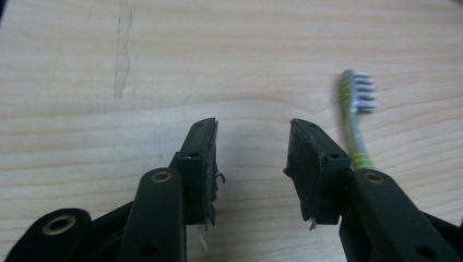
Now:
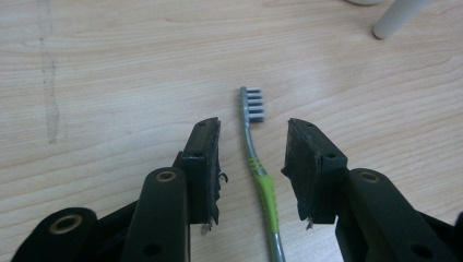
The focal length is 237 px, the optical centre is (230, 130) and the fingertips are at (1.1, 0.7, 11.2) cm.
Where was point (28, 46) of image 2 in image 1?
out of view
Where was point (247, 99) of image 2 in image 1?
[355, 85]
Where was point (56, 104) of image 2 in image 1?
[128, 56]
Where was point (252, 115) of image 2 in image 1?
[361, 102]
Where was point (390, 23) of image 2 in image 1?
out of view
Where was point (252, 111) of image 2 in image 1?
[362, 99]
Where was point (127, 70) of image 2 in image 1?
[211, 33]
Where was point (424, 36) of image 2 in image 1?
out of view
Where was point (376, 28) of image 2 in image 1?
out of view
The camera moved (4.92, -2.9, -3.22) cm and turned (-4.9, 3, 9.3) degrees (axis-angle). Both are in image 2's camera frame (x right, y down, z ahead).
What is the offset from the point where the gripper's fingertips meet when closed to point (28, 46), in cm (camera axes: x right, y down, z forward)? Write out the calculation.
Match in image 1: out of view, so can't triangulate
Depth by eye ≈ 19.0 cm
Right of the camera = (x − centre x) × depth / focal length = (28 − 230) × 19.0 / 237 = -16.2 cm
Down from the camera = (y − centre y) × depth / focal length = (46 − 130) × 19.0 / 237 = -6.7 cm
From the fingertips = (right, down, depth) − fingertips = (-16.2, -6.7, 19.0) − (1.1, 0.7, 11.2) = (-17.3, -7.4, 7.8) cm
Would closing now pinch that exact spot? no
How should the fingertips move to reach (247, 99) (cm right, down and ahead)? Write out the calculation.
Match in image 1: (355, 85)
Lens distortion: small
Corrected for the turn = (355, 85) rotated by (4.9, -3, -9.3) degrees = (332, 46)
Disparity in x = 332 − 247 = 85 px
Pixels from centre = 332 − 230 = 102 px
Depth = (focal length × move right − pixels from centre × move ahead) / disparity = (237 × 4.92 − 102 × (-3.22)) / 85 = (1166.04 − (-328.44)) / 85 = 1494.48 / 85 = 17.6 cm
Right of the camera = (x − centre x) × depth / focal length = (247 − 230) × 17.6 / 237 = 1.3 cm
Down from the camera = (y − centre y) × depth / focal length = (99 − 130) × 17.6 / 237 = -2.3 cm
From the fingertips = (right, down, depth) − fingertips = (1.3, -2.3, 17.6) − (1.1, 0.7, 11.2) = (0.2, -3.0, 6.4) cm
Would closing now pinch that exact spot? no
